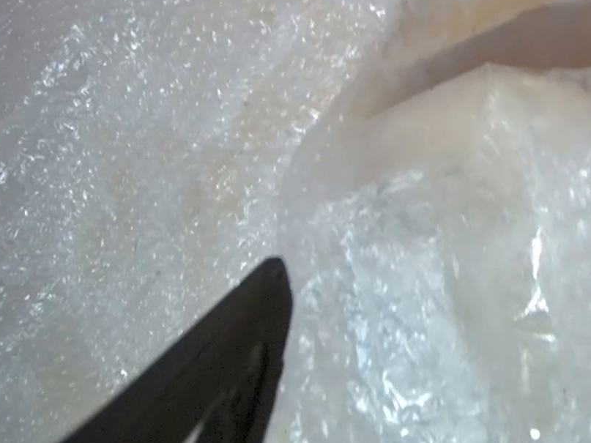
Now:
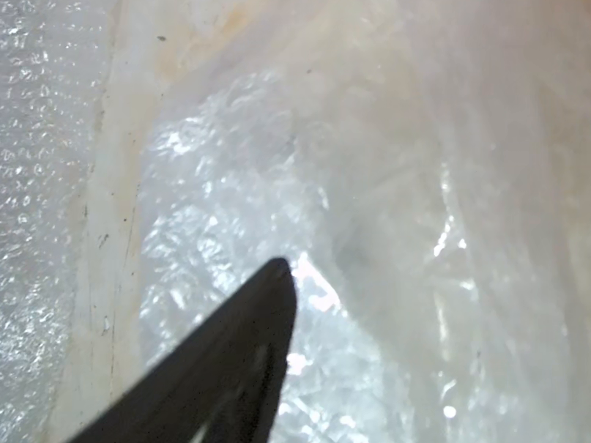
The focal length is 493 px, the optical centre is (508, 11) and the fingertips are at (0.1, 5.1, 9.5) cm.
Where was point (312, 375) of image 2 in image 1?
[430, 404]
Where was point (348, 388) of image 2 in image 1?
[460, 414]
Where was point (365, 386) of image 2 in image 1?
[475, 412]
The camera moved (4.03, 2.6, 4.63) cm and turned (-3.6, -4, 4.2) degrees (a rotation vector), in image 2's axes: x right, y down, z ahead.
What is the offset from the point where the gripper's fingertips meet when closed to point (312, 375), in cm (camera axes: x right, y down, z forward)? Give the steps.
Match in image 1: (430, 404)
Lens distortion: small
Corrected for the turn = (430, 404) rotated by (3.6, 4, -4.2) degrees = (494, 357)
Shift in x = 494 − 312 = 182 px
Pixels from centre = 494 − 508 = -14 px
Depth = (focal length × move right − pixels from centre × move ahead) / shift = (493 × 4.03 − (-14) × 4.63) / 182 = (1986.79 − (-64.82)) / 182 = 2051.61 / 182 = 11.3 cm
Right of the camera ≈ -4.5 cm
Down from the camera ≈ 7.8 cm
Offset = (right, down, depth) − fingertips = (-4.5, 7.8, 11.3) − (0.1, 5.1, 9.5) = (-4.6, 2.7, 1.8) cm
Would the fingertips close on that exact spot? no
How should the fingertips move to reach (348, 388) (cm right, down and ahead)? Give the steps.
Match in image 1: (460, 414)
Lens distortion: small
Corrected for the turn = (460, 414) rotated by (3.6, 4, -4.2) degrees = (523, 365)
Shift in x = 523 − 348 = 175 px
Pixels from centre = 523 − 508 = 15 px
Depth = (focal length × move right − pixels from centre × move ahead) / shift = (493 × 4.03 − 15 × 4.63) / 175 = (1986.79 − 69.45) / 175 = 1917.34 / 175 = 11.0 cm
Right of the camera ≈ -3.6 cm
Down from the camera ≈ 7.9 cm
Offset = (right, down, depth) − fingertips = (-3.6, 7.9, 11.0) − (0.1, 5.1, 9.5) = (-3.7, 2.8, 1.5) cm
Would the fingertips close on that exact spot? no
